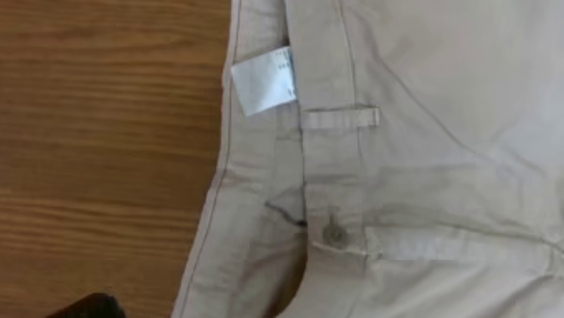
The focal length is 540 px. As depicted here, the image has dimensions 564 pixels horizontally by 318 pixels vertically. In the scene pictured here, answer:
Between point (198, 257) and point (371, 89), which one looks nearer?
point (371, 89)

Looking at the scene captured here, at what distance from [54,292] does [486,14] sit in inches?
14.55

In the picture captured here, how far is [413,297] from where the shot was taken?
38.7 centimetres

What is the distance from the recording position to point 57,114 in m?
0.42

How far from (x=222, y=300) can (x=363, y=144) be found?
15.2 cm

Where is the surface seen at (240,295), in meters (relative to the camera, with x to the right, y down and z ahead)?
(-0.028, 0.098, 0.407)

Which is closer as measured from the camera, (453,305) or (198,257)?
(453,305)

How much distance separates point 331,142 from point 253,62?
0.260ft

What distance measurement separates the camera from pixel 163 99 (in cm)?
40.5

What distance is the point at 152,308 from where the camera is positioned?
1.370 ft

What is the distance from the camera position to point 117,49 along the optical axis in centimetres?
40.8

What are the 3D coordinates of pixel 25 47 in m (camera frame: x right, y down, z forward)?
(-0.178, -0.080, 0.418)

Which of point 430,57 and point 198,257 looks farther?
point 198,257

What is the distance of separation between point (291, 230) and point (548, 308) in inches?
7.71

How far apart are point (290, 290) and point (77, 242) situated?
6.15 inches

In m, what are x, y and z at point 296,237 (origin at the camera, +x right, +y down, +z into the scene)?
(0.012, 0.056, 0.397)

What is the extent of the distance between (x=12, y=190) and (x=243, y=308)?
0.607 feet

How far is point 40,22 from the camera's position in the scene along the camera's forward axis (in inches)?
16.34

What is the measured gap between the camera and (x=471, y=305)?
380 millimetres

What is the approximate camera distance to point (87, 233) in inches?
16.57

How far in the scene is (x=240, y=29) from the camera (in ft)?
1.29
